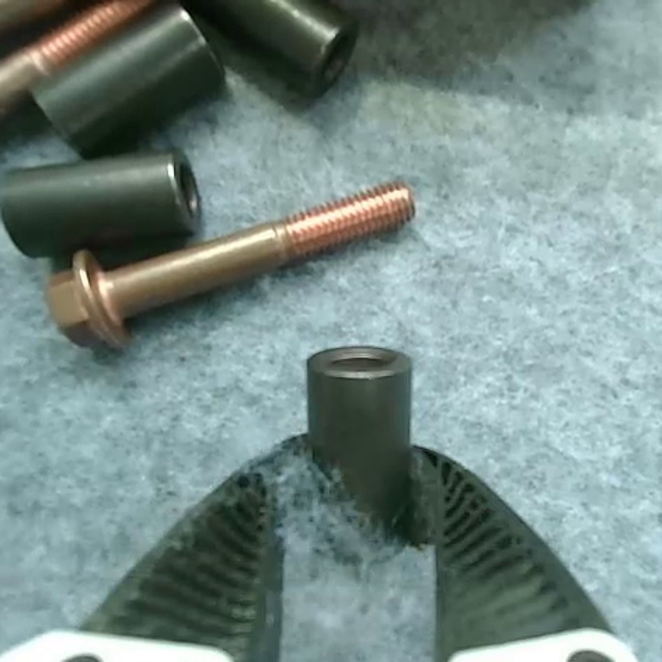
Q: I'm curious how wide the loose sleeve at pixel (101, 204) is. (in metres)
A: approx. 0.017 m
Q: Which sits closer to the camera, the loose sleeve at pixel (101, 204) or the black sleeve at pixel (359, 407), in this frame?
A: the black sleeve
